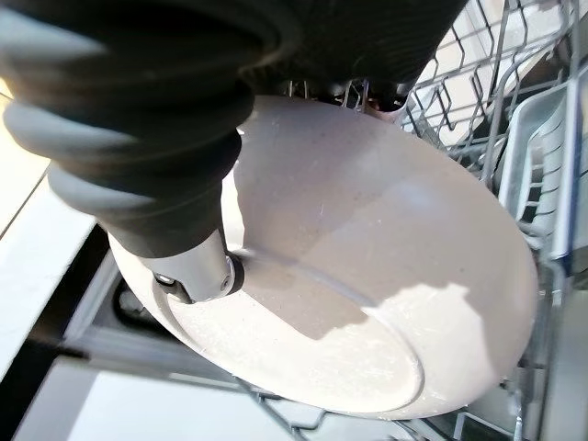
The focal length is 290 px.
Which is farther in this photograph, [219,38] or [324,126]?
[324,126]

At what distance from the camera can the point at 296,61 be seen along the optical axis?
3.13 inches

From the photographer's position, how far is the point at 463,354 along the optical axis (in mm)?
110

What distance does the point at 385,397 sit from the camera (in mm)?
149

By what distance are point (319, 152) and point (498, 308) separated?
8.7 centimetres

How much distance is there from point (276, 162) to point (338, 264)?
0.139 feet

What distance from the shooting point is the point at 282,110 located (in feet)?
0.33

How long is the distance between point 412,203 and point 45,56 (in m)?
0.10

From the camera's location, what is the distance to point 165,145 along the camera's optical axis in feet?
0.18

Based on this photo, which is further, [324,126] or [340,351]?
[340,351]

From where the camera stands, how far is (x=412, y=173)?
96 mm

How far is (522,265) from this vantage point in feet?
0.36

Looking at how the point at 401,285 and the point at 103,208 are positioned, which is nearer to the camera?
the point at 103,208

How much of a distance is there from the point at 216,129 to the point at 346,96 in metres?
0.07

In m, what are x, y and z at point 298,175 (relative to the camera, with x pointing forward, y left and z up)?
(0.103, -0.006, 0.021)

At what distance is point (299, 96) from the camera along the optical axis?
0.11 m

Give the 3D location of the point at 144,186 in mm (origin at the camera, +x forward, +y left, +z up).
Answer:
(63, 29, 10)

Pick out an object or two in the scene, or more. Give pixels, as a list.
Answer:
- plate (367, 276)
